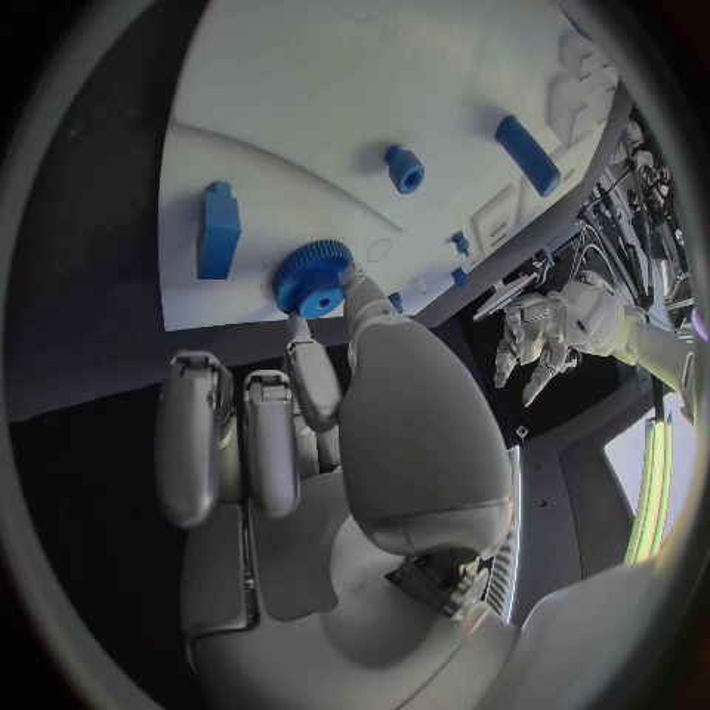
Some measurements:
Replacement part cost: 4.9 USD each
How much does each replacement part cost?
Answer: 4.9 USD
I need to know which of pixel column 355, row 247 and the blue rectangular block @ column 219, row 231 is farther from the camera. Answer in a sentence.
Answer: As for pixel column 355, row 247 and the blue rectangular block @ column 219, row 231, the farther away is pixel column 355, row 247.
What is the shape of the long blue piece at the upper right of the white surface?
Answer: A cylinder, like a rod
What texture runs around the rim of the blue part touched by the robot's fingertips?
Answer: Its rim is covered in fine, evenly spaced ridges like teeth.
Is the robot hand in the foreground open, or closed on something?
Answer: Closed on a blue part
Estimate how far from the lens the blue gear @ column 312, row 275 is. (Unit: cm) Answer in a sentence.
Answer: The camera sees the blue gear @ column 312, row 275 at a depth of 11.4cm.
